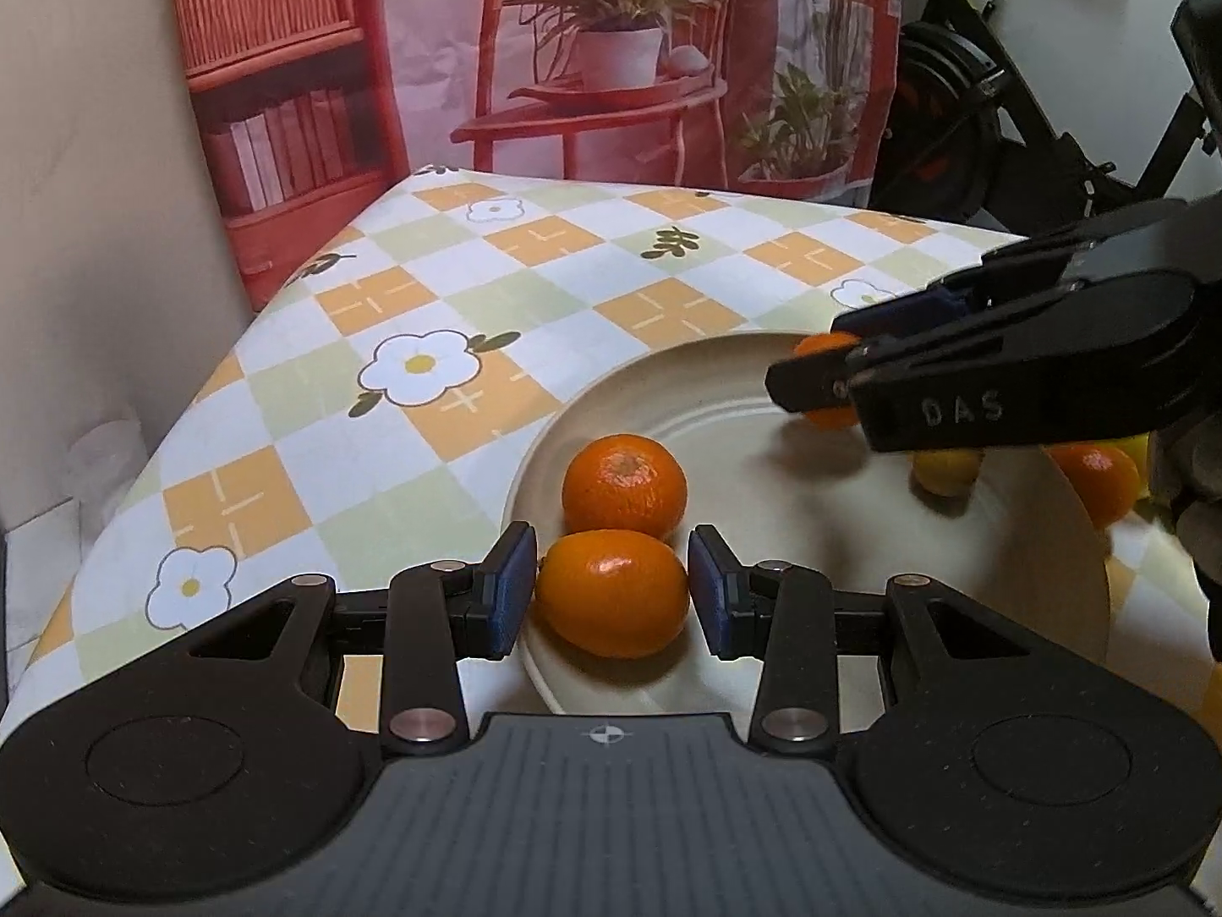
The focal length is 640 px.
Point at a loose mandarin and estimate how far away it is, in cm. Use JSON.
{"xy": [626, 486], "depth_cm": 17.7}
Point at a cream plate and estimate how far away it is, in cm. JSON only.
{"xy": [1036, 562], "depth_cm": 17.6}
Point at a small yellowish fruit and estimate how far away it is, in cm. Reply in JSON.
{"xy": [947, 474], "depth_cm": 19.8}
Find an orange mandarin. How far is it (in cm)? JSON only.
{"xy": [613, 613], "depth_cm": 14.2}
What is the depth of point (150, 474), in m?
0.22
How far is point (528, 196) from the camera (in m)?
0.43
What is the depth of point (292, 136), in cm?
55.3
